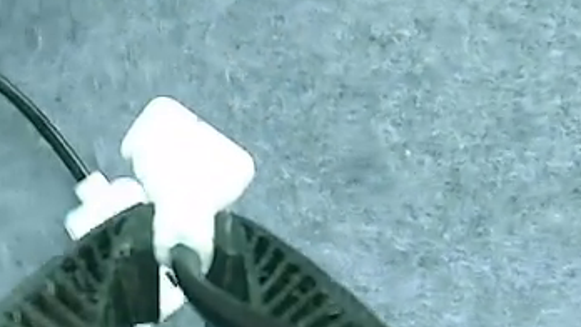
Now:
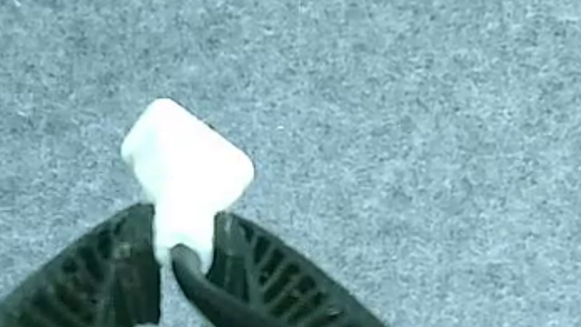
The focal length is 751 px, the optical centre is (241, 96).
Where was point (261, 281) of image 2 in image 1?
on the gripper
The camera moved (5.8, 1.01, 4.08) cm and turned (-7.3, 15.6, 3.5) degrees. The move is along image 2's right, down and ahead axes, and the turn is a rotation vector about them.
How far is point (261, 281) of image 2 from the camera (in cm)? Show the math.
In image 1: it moves with the camera, so can't triangulate
Depth by eye ≈ 11.2 cm
